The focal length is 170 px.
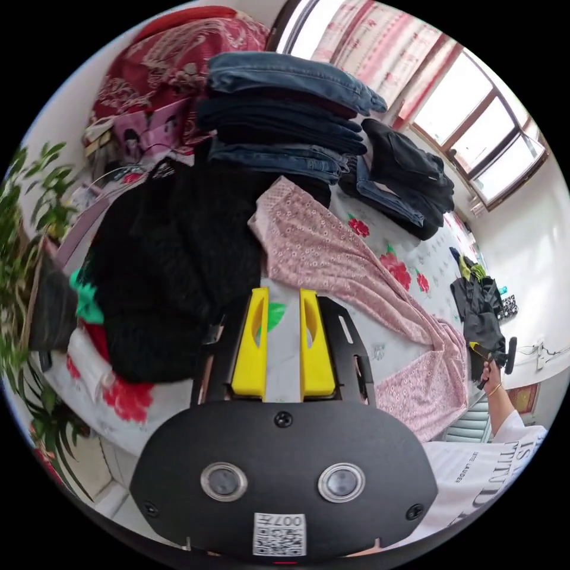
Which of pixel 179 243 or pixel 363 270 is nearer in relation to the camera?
pixel 179 243

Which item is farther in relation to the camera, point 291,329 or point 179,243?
point 291,329

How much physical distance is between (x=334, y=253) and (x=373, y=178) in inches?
10.14

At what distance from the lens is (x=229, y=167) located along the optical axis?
0.252 meters

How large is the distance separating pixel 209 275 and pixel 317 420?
0.212m

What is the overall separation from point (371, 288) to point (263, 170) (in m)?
0.376

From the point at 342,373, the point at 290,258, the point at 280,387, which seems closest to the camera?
the point at 342,373

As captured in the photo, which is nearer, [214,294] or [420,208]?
[214,294]

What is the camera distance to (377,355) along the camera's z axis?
0.341 metres

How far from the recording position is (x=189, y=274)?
0.625 ft

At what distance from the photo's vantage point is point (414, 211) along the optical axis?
0.445 meters

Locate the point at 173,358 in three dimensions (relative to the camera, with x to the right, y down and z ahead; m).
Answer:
(-0.145, 0.088, 0.172)

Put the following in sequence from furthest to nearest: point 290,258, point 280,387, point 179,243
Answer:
1. point 290,258
2. point 280,387
3. point 179,243

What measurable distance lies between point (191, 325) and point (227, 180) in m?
0.234

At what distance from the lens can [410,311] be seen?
1.270 feet

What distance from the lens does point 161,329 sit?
0.169 metres

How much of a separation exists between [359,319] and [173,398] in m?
0.407

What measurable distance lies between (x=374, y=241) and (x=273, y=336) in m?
0.417

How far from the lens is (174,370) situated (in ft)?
0.558

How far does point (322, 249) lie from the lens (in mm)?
392

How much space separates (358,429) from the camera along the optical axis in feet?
0.137

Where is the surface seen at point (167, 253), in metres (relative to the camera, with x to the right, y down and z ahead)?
(-0.134, -0.040, 0.155)

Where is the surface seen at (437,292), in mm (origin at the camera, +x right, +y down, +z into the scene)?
(607, 12, 512)
